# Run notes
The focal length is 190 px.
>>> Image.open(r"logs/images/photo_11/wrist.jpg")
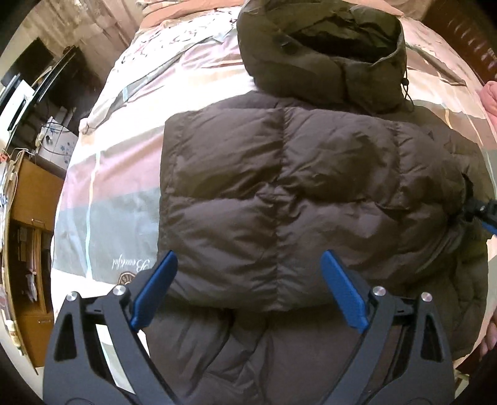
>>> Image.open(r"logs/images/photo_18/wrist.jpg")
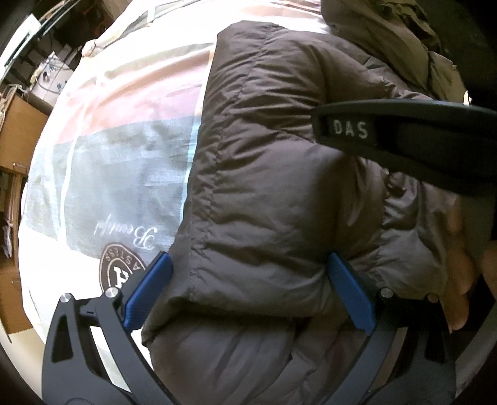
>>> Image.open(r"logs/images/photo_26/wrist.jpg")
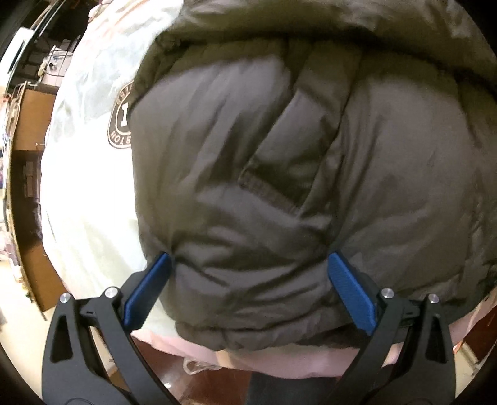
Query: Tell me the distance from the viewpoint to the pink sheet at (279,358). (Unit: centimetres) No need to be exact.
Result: It's about 15 cm away.
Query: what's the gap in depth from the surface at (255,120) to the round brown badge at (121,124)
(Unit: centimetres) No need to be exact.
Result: Around 8 cm deeper.
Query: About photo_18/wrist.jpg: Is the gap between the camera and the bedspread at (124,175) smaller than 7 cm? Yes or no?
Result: No
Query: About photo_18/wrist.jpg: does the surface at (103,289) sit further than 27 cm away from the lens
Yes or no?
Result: No
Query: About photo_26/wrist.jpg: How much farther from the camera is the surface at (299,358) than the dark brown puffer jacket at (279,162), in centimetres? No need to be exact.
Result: Something like 6 cm.
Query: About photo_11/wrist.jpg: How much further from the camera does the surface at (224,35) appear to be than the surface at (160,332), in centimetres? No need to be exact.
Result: Estimated 21 cm.
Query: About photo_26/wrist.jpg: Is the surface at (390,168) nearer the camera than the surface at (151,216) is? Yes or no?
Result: Yes
